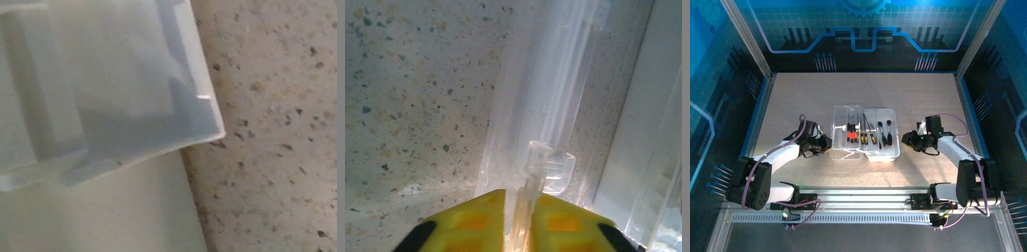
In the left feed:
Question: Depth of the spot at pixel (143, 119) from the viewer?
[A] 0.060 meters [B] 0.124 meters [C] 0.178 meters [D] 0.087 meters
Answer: B

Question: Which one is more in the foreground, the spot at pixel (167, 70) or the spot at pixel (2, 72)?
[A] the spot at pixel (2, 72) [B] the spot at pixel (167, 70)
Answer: A

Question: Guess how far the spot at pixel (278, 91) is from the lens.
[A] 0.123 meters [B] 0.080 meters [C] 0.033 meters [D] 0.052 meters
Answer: A

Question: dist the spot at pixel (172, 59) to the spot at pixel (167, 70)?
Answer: 0.003 meters

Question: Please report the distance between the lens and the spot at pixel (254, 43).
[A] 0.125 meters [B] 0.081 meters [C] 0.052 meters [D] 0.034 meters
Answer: A

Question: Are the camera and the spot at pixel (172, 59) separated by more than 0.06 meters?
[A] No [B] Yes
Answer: B

